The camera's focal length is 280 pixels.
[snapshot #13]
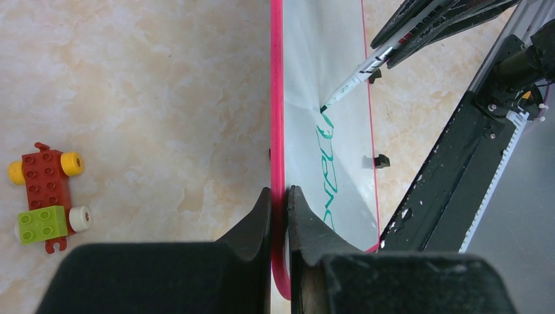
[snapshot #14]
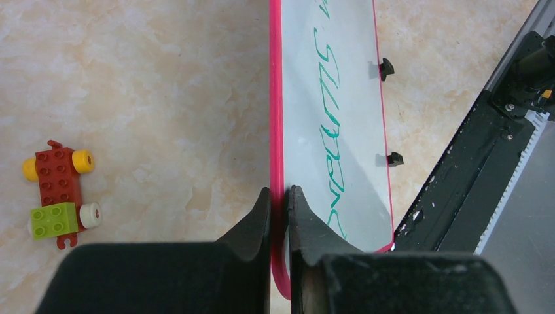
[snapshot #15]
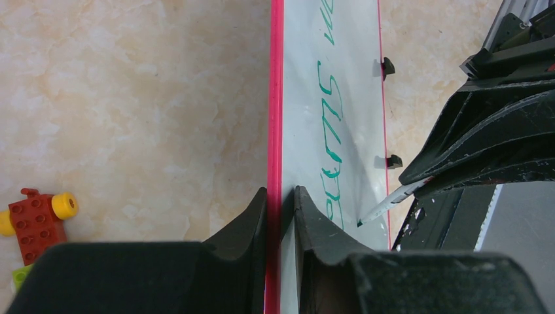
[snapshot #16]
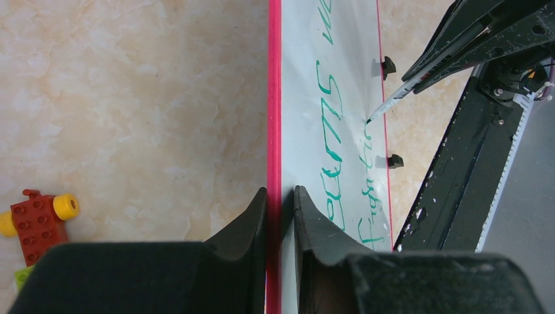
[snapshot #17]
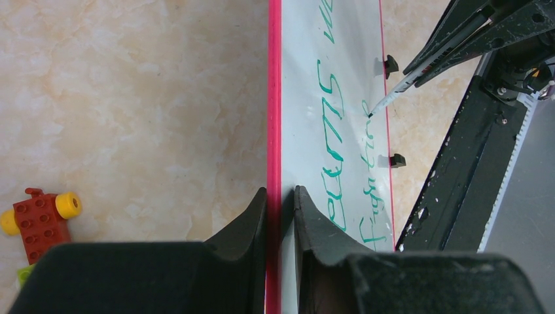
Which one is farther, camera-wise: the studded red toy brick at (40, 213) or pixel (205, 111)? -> pixel (205, 111)
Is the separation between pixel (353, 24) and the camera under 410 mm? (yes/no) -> yes
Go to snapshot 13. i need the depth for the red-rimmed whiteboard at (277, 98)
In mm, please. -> roughly 150 mm
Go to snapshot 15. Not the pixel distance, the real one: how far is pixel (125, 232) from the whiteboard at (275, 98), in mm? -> roughly 278 mm
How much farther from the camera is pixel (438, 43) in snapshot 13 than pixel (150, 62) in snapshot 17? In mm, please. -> 159 mm
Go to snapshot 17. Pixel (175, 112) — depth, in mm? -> roughly 357 mm
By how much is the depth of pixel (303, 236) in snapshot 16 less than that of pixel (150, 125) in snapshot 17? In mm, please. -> 261 mm
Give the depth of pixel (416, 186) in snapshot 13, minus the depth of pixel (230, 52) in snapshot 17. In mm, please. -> 61 mm
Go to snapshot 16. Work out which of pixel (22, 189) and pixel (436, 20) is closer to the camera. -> pixel (22, 189)
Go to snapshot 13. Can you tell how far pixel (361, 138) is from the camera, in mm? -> roughly 339 mm
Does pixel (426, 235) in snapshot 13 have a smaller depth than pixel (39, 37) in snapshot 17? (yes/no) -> no
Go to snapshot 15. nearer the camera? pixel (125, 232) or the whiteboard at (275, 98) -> the whiteboard at (275, 98)
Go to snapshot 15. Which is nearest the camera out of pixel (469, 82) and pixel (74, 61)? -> pixel (469, 82)
